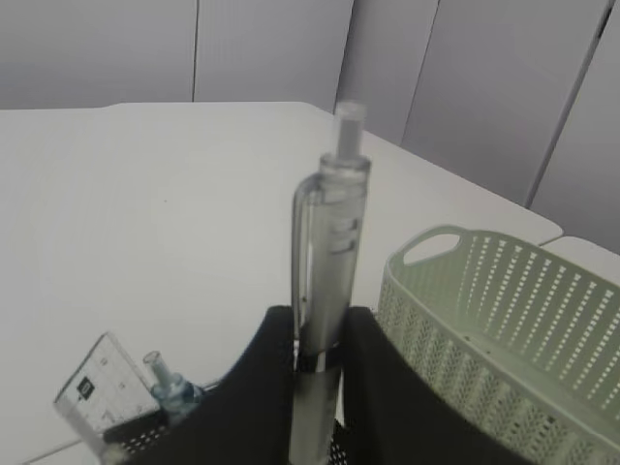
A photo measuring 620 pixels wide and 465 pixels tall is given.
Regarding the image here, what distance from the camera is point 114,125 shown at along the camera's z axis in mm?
693

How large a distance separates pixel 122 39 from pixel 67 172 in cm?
38.9

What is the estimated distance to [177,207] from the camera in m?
0.513

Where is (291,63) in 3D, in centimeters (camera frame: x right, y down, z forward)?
(-4.5, -34.9, 108.7)

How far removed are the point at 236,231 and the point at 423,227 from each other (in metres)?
0.230

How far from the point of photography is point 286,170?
65.8cm

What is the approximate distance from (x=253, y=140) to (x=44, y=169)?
0.301m

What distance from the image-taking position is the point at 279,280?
1.403 ft

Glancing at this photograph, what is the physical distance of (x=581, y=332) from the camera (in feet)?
1.139

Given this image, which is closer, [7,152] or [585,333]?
[585,333]

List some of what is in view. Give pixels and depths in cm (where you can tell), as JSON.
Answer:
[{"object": "translucent click pen", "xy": [325, 291], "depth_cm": 10.3}, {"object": "clear ruler", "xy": [103, 387]}]

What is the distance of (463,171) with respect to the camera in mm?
966

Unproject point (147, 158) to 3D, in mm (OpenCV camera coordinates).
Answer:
(-209, -75, 613)

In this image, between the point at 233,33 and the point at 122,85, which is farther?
the point at 233,33

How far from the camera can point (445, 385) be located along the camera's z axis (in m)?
0.265

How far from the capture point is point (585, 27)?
74.2 centimetres

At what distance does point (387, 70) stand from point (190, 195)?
0.720 m

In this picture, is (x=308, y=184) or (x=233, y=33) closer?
(x=308, y=184)
